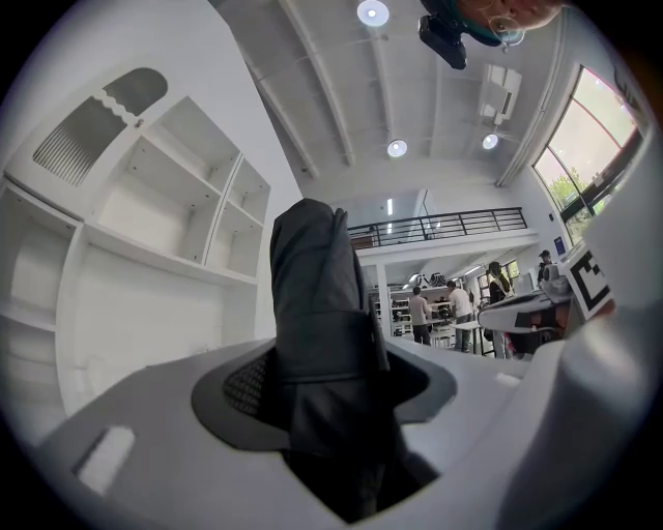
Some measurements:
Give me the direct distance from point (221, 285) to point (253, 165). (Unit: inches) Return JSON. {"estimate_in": 27}
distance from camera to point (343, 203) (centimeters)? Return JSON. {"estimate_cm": 552}
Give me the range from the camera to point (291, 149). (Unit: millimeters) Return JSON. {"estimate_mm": 4289}
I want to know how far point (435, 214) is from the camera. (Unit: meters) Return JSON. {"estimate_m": 4.33}
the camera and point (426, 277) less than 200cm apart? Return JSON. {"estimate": false}
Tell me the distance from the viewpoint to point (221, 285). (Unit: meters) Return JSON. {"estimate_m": 0.74}
